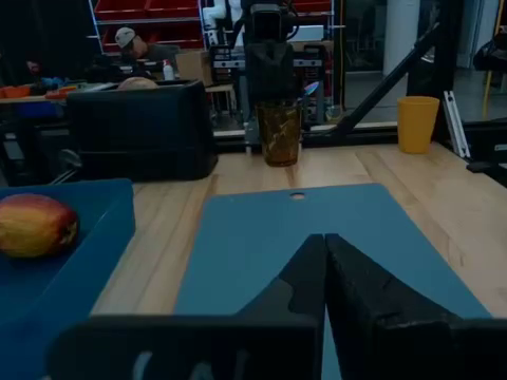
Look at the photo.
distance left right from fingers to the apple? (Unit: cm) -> 31.2 cm left
